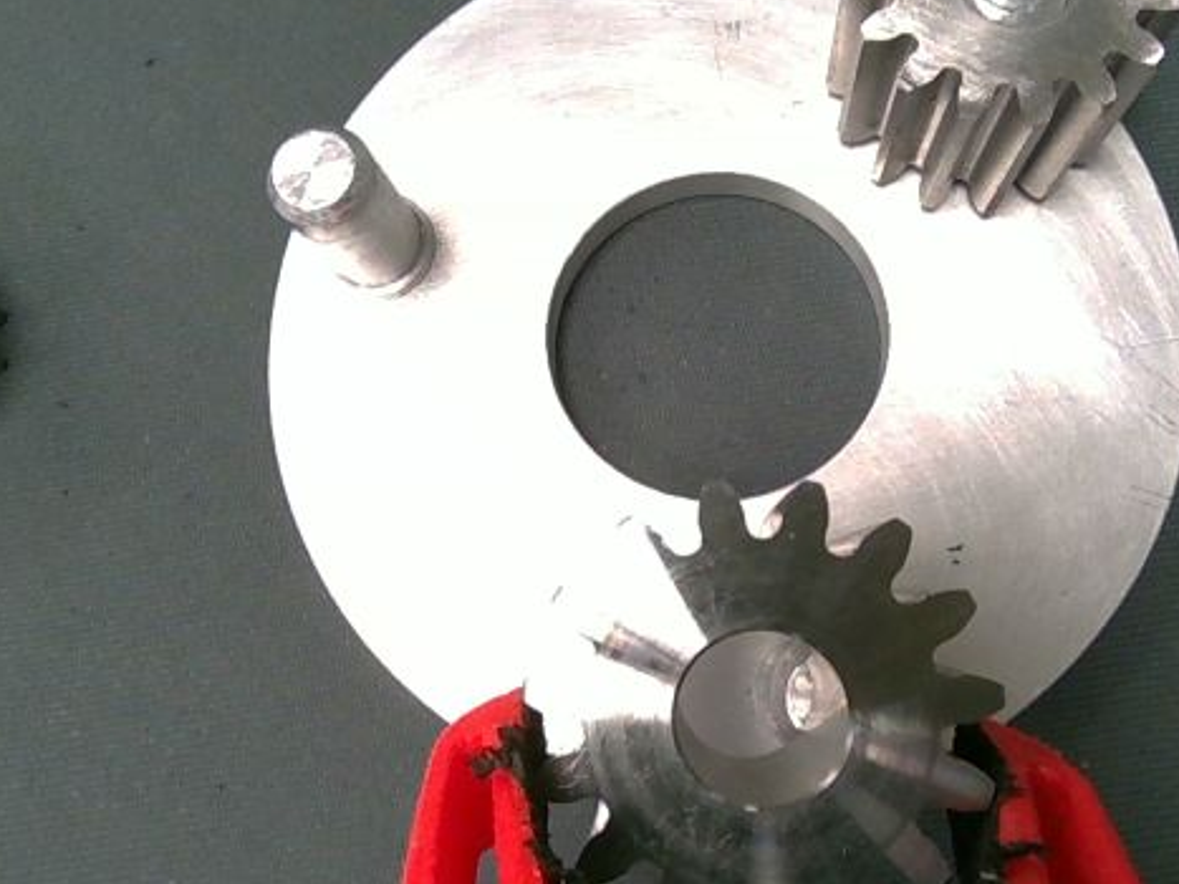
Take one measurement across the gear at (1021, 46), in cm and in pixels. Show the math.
Real size: about 4.1 cm
Edges: (834, 46), (1162, 46)
Size in the image = 1162 - 834 = 328 px
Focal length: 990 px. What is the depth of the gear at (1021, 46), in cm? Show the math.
Depth = focal length * real size / size in the image = 990 * 4.1 / 328 = 12.4 cm
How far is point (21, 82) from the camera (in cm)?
16.4
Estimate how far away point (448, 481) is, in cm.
14.1
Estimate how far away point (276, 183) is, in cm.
12.3
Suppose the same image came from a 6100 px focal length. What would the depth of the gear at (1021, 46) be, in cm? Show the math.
Depth = focal length * real size / size in the image = 6100 * 4.1 / 328 = 76.2 cm
